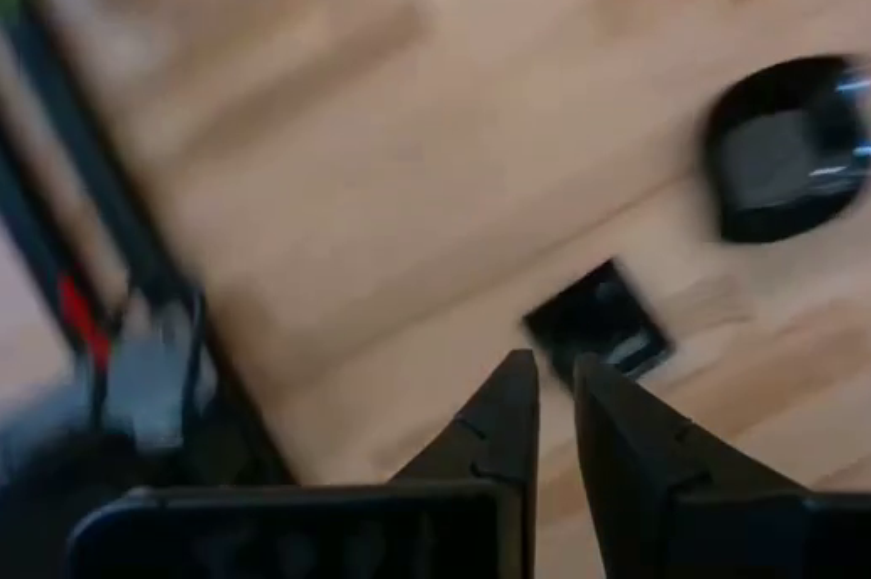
Q: The gripper should point straight at the rounded plate at <789, 150>. How far must it move in each in-plane direction?
A: Right: 13.8 centimetres, then up: 2.2 centimetres.
Q: distance left right from fingers to the square plate at <602, 320>?
A: Right: 4.0 centimetres.
Q: How far does the camera sit from the rounded plate at <789, 150>?
A: 28.9 centimetres.
Q: By how much should the gripper move forward to bring its tips level with the square plate at <602, 320>?
A: 17.9 centimetres.
